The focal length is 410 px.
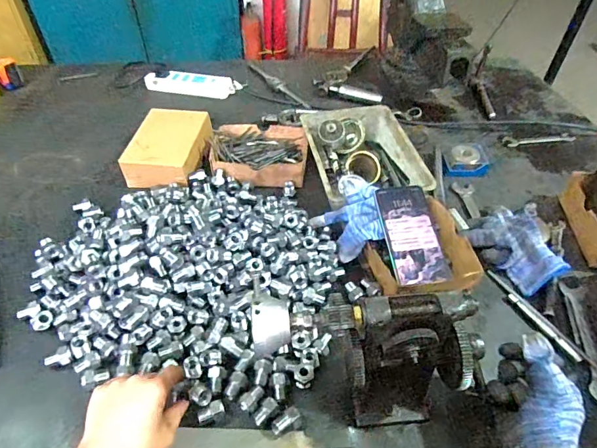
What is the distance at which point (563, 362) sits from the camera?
1.683ft

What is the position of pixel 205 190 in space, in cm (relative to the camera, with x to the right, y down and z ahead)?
(-15.9, -5.6, 68.6)

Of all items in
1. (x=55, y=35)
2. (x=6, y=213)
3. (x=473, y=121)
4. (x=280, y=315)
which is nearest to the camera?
(x=280, y=315)

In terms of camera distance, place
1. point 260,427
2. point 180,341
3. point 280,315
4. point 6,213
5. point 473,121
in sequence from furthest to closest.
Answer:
point 473,121 > point 6,213 > point 180,341 > point 260,427 > point 280,315

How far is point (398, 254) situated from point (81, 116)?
0.757 m

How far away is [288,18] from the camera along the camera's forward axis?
2276mm

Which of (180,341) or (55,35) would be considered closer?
(180,341)

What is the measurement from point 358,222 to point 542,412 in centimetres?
31.1

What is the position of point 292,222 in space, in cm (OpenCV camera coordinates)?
(-0.9, -0.2, 61.9)

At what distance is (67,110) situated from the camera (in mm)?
902

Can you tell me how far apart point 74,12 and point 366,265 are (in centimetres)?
231.5

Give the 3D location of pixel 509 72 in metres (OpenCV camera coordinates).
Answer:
(0.534, -0.382, 1.038)

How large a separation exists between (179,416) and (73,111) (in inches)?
30.02

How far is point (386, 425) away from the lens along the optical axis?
44.8cm

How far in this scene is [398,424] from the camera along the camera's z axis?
1.471 ft

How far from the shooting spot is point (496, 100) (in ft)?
3.169

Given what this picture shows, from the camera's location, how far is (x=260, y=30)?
225.3 centimetres

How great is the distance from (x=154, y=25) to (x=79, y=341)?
2.218m

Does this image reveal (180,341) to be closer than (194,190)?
Yes

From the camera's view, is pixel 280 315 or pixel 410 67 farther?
pixel 410 67

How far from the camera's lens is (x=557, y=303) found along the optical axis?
57.4 centimetres

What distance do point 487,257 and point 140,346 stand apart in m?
0.505

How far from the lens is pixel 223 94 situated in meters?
0.951
